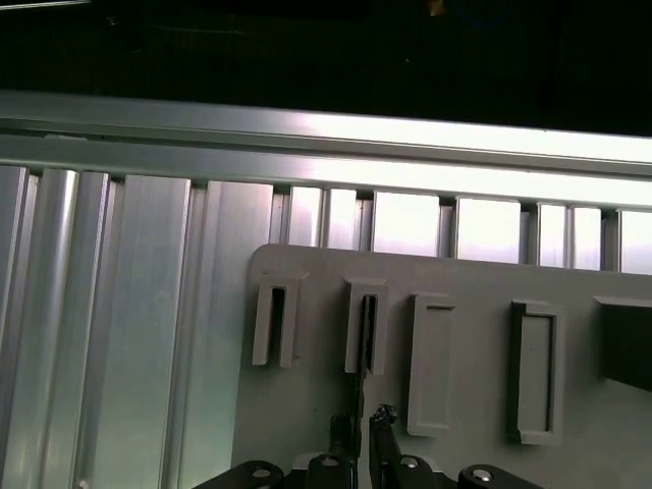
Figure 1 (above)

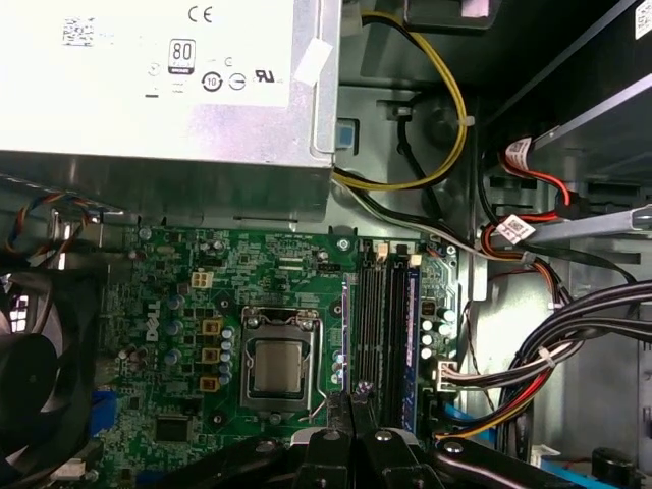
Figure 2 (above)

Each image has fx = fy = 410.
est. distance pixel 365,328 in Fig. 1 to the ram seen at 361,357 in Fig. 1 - 0.01 m.
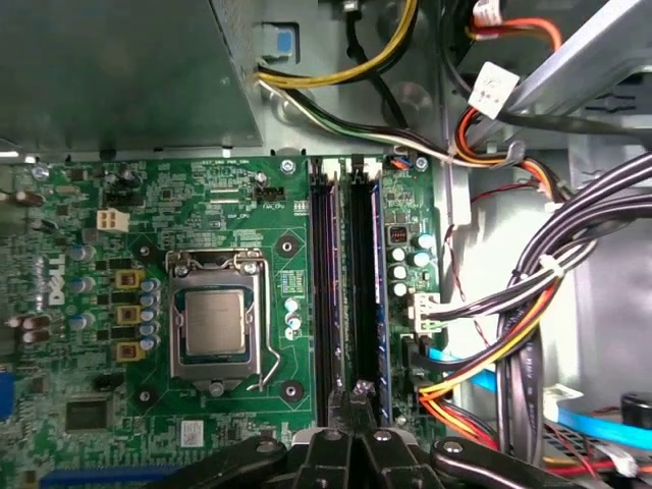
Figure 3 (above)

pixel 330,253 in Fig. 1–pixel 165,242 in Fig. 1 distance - 0.08 m.
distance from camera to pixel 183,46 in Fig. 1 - 0.94 m.
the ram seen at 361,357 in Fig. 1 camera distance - 0.16 m.
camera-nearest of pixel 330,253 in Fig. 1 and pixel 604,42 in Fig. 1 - Pixel 330,253 in Fig. 1.
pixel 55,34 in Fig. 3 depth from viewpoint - 0.12 m.
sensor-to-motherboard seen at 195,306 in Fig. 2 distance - 0.27 m.
